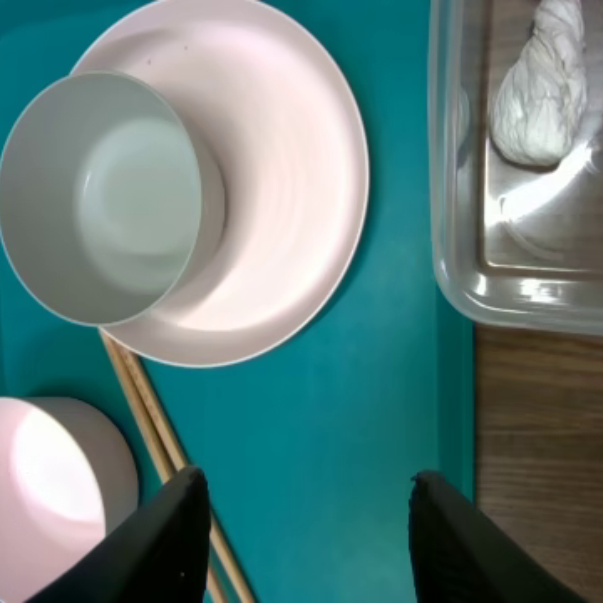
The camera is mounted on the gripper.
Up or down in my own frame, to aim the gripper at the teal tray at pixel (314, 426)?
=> Down
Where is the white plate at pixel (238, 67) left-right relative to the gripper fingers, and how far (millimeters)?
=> Left by 37 millimeters
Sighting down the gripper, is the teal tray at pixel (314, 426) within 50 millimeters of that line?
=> No
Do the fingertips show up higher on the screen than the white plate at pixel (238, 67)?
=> No
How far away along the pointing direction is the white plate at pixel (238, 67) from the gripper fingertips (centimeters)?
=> 23.3 centimeters
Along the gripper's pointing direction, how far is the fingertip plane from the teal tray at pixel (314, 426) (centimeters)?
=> 16.2 centimeters
